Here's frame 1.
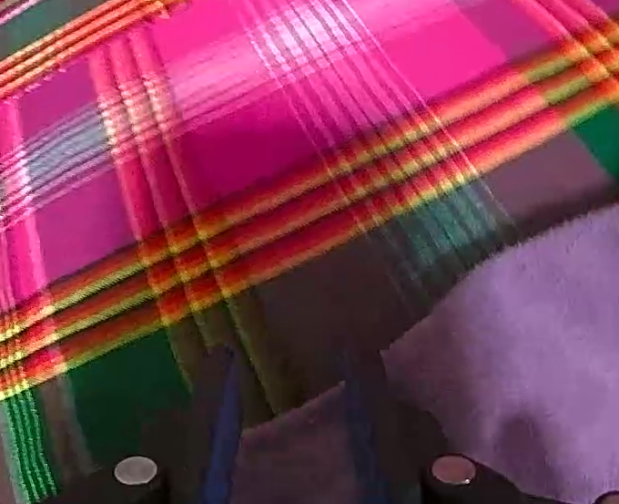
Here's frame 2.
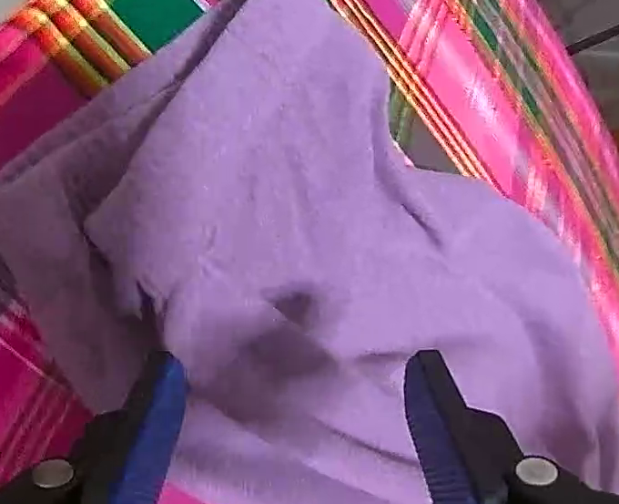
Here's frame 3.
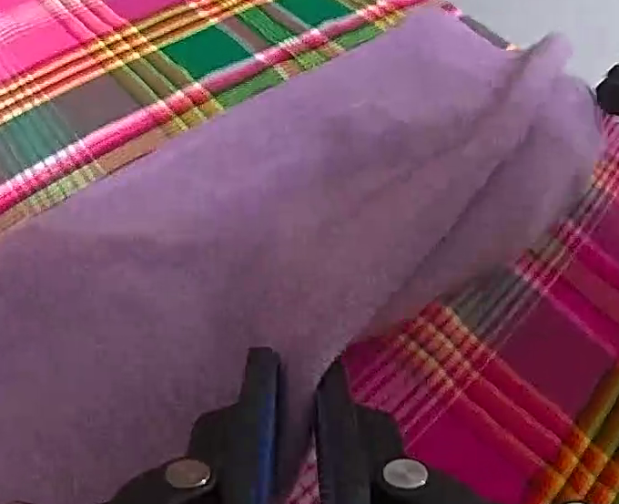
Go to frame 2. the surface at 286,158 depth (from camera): 17cm
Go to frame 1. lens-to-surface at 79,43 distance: 22cm
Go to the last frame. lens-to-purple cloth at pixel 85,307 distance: 16cm
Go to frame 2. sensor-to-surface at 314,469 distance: 16cm
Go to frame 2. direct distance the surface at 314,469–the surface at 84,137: 12cm
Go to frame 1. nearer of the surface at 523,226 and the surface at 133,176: the surface at 523,226
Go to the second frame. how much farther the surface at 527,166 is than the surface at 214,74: 25cm
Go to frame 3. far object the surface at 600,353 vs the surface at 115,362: the surface at 600,353
